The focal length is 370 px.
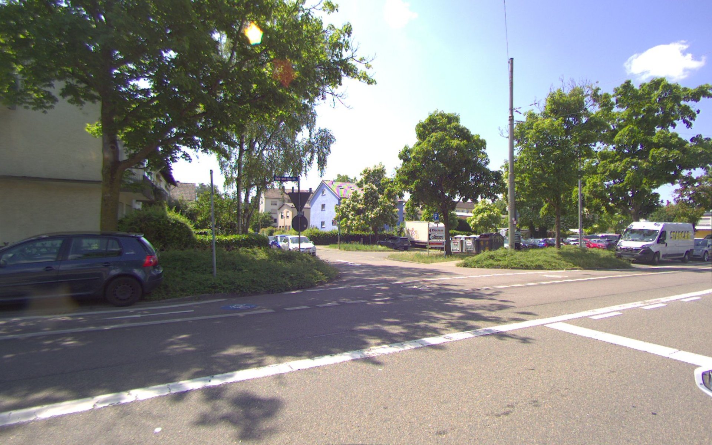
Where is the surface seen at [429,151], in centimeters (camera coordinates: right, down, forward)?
(441, -444, 2282)

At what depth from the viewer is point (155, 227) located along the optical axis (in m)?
13.9

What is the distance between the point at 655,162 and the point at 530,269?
1592 cm

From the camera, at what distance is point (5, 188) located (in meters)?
14.1

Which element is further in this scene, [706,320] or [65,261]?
[65,261]

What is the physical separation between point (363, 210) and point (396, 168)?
821 inches

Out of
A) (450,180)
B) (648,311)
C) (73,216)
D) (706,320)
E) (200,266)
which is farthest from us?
(450,180)

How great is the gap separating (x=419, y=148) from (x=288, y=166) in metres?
8.39

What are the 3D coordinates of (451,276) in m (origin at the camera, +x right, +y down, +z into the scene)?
(3.09, 1.66, 12.20)

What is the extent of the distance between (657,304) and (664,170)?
2441 cm

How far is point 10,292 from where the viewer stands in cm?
676

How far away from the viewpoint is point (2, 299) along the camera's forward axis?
6734 mm

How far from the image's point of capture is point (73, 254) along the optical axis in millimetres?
7242

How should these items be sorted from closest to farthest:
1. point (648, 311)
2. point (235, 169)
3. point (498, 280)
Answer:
point (648, 311), point (498, 280), point (235, 169)

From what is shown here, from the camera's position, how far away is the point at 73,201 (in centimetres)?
1495

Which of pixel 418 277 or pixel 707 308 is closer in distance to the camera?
pixel 707 308

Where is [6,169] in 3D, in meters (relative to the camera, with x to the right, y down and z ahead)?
(-13.65, -2.08, 14.13)

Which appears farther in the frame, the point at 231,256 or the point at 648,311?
the point at 231,256

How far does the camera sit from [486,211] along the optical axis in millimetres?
53314

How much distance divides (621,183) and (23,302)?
32.0 metres

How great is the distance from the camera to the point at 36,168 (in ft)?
47.4

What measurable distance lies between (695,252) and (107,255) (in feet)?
109

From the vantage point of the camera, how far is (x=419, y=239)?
4467 cm
